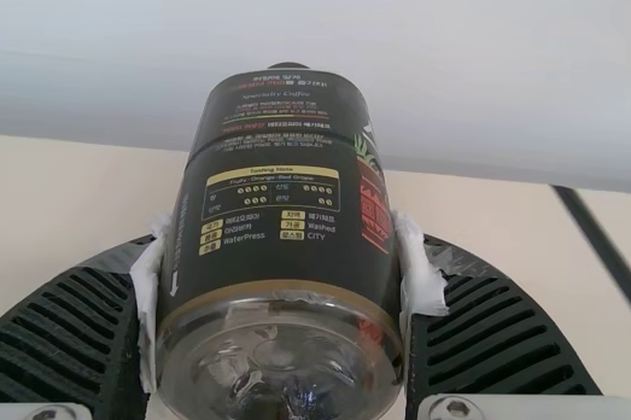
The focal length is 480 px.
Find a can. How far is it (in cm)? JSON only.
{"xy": [280, 344], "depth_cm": 9.4}
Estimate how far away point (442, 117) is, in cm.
34.7
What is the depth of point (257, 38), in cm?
30.4
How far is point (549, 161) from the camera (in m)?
0.378
